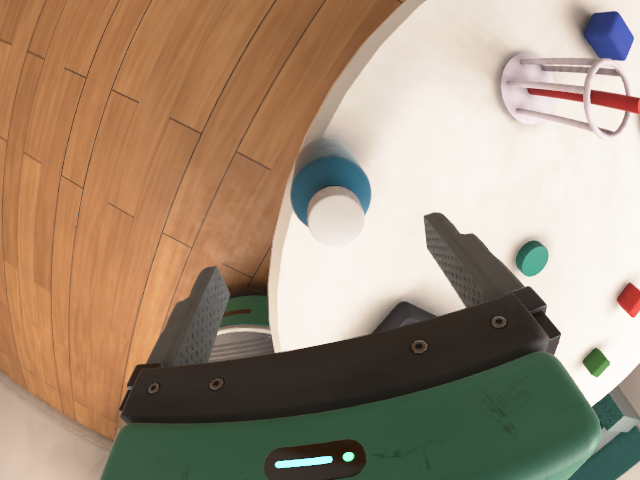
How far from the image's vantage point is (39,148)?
0.901 metres

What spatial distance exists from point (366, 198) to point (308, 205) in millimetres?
42

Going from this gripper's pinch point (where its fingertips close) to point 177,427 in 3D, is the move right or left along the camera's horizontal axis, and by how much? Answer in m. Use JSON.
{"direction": "left", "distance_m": 0.034}

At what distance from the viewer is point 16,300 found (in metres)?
1.239

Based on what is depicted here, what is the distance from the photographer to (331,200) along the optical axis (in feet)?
0.555

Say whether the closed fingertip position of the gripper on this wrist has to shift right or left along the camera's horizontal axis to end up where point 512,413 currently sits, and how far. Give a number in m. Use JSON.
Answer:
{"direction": "right", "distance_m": 0.034}

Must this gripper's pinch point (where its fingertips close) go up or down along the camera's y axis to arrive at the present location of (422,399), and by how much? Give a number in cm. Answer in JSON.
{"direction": "down", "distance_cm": 2.2}

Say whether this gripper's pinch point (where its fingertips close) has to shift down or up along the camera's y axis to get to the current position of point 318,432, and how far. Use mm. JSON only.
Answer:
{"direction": "down", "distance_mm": 28}

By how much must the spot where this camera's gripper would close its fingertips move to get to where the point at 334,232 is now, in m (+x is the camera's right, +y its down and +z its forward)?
(0.007, -0.013, 0.013)

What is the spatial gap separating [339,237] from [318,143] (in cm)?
10.9

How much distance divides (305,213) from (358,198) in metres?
0.036

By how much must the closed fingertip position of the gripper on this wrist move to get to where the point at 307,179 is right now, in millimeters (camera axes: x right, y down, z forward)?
(-9, -47, 34)

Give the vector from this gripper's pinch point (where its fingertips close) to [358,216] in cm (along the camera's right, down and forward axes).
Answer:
(2.0, -2.2, 0.9)

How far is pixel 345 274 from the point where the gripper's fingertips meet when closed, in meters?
0.187

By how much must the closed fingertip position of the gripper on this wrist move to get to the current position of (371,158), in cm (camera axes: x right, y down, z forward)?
(4.8, -8.6, 12.6)

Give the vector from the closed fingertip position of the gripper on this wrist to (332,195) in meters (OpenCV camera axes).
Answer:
(0.006, -0.033, 0.004)

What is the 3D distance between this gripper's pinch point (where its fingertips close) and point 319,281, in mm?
189

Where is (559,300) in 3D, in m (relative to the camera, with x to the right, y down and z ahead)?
(0.369, 0.093, 0.387)

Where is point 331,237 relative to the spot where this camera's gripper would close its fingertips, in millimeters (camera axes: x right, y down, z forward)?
(6, -10, 14)

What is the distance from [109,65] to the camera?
805 mm
